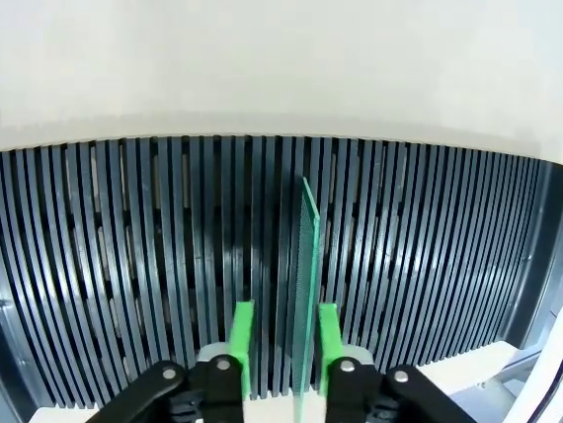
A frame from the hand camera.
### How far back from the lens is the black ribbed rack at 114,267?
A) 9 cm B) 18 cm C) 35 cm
B)

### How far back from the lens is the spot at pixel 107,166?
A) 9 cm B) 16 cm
B)

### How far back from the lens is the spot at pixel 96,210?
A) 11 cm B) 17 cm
B)

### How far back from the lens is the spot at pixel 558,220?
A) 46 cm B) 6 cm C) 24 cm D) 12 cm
C)

